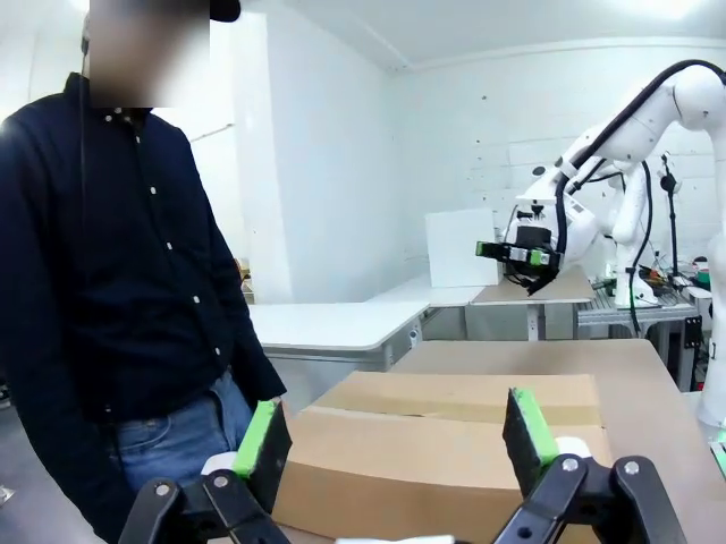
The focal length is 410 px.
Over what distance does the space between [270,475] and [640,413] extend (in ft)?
1.97

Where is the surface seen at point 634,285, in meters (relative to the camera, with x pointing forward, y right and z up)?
(1.425, 1.155, -0.017)

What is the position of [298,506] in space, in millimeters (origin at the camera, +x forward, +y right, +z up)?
(342, -51, -210)

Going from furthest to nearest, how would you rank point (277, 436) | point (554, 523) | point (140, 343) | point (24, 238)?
point (140, 343), point (24, 238), point (277, 436), point (554, 523)

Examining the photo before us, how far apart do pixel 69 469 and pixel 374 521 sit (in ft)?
1.13

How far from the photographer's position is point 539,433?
0.10 meters

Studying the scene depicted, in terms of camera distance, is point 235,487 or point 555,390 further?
point 555,390

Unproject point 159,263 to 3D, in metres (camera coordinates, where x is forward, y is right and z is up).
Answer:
(0.501, -0.256, 0.023)

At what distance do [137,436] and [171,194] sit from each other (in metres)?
0.34

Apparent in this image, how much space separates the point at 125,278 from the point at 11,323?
6.38 inches

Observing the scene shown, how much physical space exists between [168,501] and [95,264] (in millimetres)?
436

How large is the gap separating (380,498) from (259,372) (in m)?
0.44

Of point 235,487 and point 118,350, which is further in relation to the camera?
point 118,350

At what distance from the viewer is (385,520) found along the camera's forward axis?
0.31 meters

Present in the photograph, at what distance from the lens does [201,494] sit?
0.09 metres

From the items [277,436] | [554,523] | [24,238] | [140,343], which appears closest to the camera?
[554,523]

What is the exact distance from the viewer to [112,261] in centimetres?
44.3

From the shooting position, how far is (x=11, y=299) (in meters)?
0.32

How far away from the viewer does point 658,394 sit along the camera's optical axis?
514 millimetres

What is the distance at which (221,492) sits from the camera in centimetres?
8.9

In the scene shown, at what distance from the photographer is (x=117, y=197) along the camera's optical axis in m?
0.44

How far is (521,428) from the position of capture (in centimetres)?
11.3

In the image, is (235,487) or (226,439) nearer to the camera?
(235,487)
